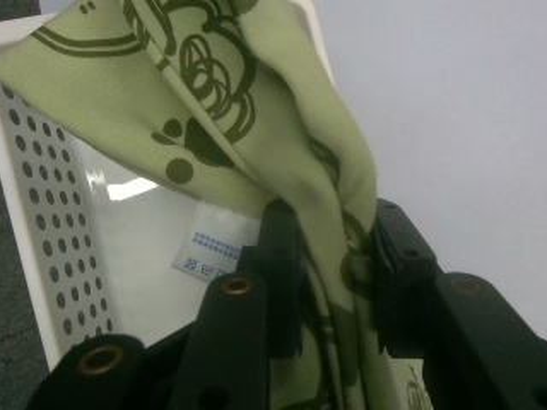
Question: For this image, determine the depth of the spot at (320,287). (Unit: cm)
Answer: around 9.0 centimetres

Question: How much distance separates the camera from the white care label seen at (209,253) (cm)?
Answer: around 12.4 centimetres

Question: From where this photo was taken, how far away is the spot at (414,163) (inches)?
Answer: around 11.4 inches

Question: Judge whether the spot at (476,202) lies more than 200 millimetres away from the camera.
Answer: yes

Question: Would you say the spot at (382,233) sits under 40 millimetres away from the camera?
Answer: no

